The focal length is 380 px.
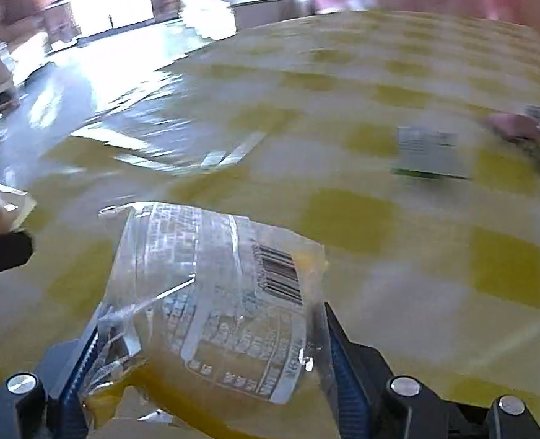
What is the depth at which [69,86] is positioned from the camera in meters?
2.956

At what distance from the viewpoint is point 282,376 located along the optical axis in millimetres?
91

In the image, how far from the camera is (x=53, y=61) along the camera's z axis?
3.802 metres

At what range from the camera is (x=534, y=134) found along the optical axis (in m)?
0.303

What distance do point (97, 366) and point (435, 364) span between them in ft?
0.502

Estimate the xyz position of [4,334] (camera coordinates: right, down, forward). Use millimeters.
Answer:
(-155, 70, 179)

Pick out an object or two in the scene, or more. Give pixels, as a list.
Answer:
- clear bag (212, 294)

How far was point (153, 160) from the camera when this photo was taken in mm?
315

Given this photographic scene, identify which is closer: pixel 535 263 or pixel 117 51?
pixel 535 263

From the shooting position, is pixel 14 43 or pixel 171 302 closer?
pixel 171 302

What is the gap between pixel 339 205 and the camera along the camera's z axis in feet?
0.842

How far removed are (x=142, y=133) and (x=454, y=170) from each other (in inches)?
11.17

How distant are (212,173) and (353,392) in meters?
0.235

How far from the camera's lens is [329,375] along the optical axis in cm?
9.3

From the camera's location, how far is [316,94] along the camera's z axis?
403 millimetres

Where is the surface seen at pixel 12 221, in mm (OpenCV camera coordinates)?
(-124, 1, 155)

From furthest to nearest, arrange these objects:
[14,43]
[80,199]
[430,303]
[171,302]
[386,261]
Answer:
[14,43] → [80,199] → [386,261] → [430,303] → [171,302]
